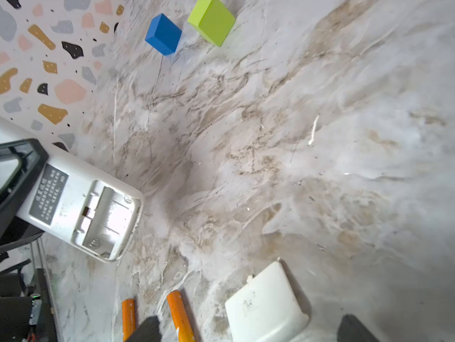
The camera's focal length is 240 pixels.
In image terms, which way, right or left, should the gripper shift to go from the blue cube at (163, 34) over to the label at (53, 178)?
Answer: left
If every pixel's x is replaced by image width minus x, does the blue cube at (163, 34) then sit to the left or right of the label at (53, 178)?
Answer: left
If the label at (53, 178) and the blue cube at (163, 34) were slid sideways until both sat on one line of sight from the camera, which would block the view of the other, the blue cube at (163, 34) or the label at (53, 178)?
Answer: the label
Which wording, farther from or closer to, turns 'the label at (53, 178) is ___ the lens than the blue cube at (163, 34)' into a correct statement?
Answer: closer to
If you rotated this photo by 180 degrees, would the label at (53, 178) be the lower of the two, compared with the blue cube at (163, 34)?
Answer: no
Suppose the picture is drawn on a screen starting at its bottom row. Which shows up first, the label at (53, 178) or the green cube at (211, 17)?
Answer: the label
